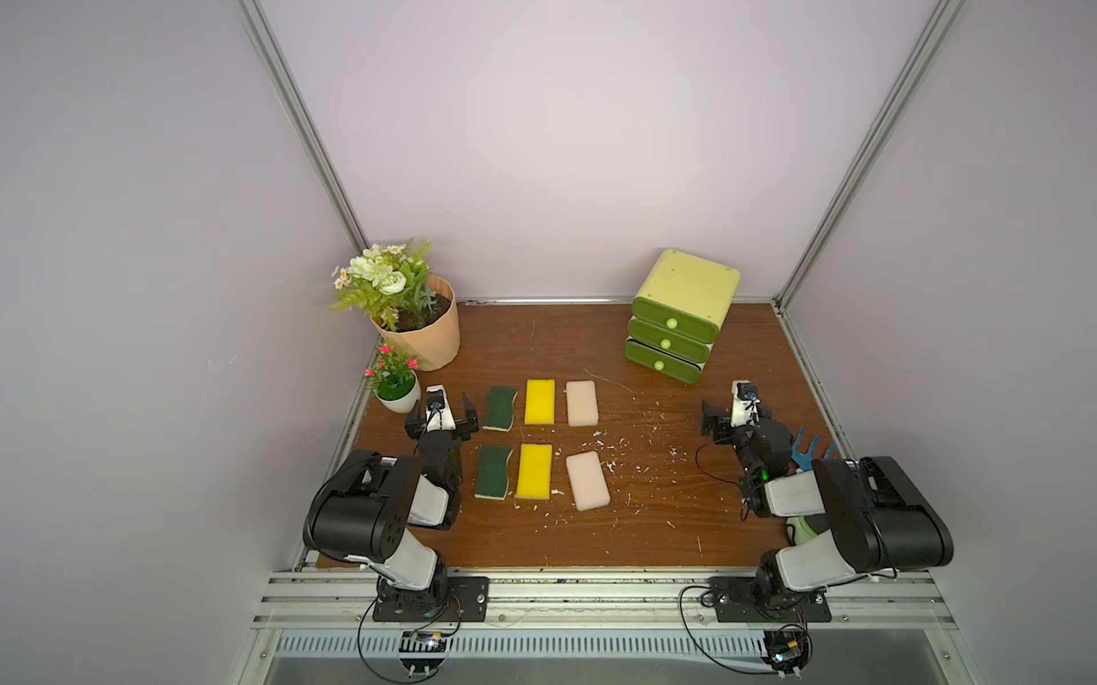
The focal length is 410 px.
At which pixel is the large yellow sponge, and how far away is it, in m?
(535, 466), 0.902 m
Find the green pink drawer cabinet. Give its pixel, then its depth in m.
(679, 310), 0.915 m
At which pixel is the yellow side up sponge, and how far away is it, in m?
(540, 395), 1.016 m
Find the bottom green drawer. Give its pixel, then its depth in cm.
(663, 363), 103.1 cm
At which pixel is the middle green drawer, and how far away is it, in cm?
(655, 337), 97.5 cm
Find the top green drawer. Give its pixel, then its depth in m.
(664, 315), 0.927 m
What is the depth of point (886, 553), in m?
0.44
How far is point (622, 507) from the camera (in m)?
0.86
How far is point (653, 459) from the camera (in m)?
0.92
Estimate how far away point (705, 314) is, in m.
0.90
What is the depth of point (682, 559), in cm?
80.2
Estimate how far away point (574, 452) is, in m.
0.93
